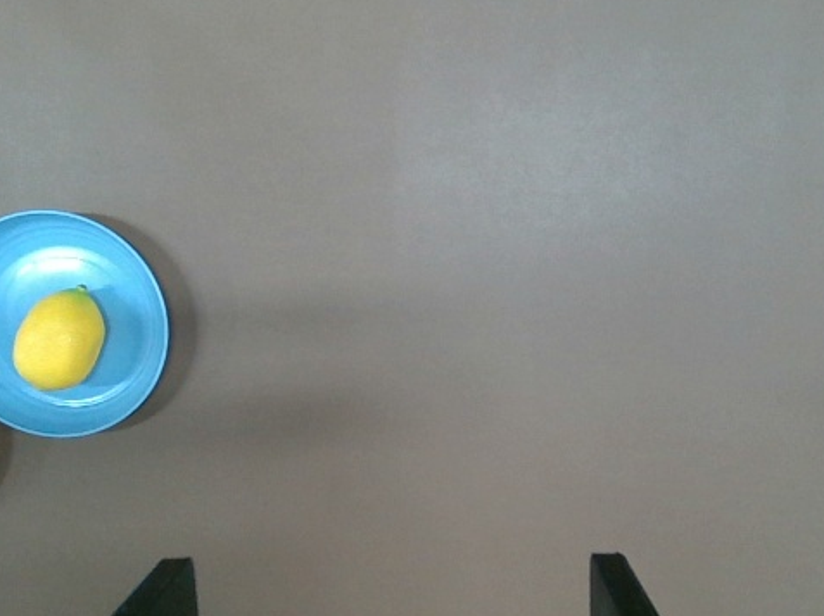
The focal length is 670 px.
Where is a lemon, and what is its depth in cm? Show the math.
Location: (61, 335)
Endpoints: (43, 297), (73, 385)
Apparent span = sqrt((73 - 43)^2 + (385 - 297)^2) = 93 px
True span ≈ 7.7 cm
Depth = focal length * true span / apparent span = 670 * 7.7 / 93 = 55.5 cm
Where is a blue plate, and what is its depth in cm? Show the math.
Location: (33, 254)
Endpoints: (52, 211), (52, 435)
Apparent span = 435 - 211 = 224 px
True span ≈ 19.9 cm
Depth = focal length * true span / apparent span = 670 * 19.9 / 224 = 59.5 cm
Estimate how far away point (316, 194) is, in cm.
58.5
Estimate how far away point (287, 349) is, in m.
0.606
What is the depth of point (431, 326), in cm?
60.4
